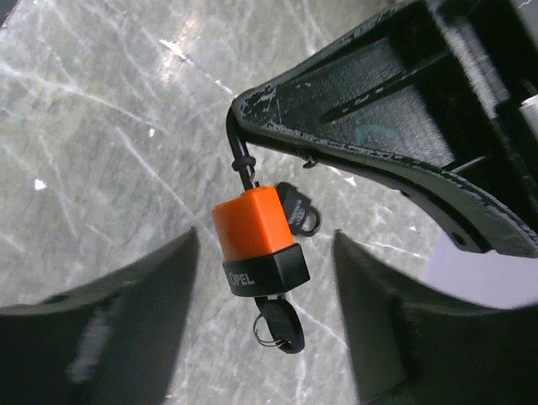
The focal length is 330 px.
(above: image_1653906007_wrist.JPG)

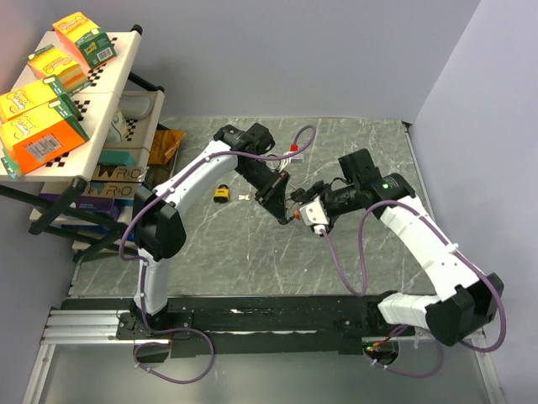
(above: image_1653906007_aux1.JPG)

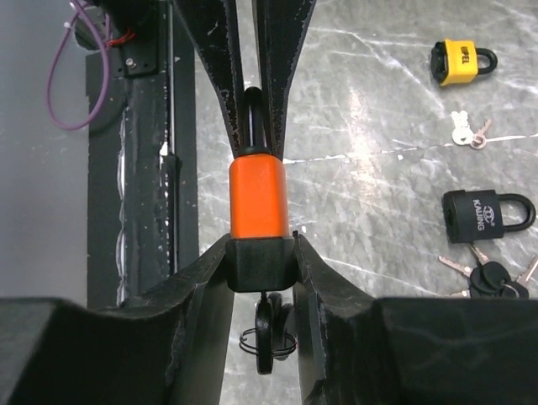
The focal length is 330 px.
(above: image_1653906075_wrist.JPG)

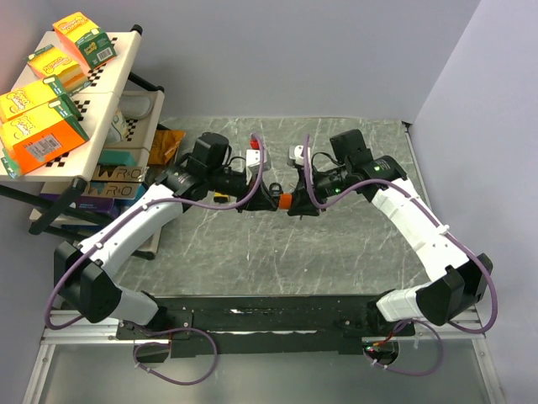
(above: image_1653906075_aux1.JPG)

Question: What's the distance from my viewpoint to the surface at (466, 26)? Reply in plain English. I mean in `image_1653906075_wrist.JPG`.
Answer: It's roughly 15.9in from the lens.

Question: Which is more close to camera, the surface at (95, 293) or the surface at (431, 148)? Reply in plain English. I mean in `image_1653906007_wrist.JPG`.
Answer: Pretty sure it's the surface at (95, 293).

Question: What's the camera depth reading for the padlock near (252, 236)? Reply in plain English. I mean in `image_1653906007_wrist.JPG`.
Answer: The camera is 5.2in from the padlock near (252, 236).

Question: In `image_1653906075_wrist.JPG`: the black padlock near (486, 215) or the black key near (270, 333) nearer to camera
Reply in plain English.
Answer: Looks like the black key.

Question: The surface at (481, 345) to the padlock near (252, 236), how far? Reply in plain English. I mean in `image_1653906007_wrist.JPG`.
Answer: ~3.7in

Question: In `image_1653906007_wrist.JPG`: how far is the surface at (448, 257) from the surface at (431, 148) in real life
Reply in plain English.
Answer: 23.6in or so.

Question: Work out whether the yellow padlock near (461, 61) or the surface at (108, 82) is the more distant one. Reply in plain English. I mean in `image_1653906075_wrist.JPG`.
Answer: The surface at (108, 82), by depth.

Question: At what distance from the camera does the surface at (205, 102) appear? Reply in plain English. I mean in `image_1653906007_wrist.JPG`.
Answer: It's about 14.0in away.

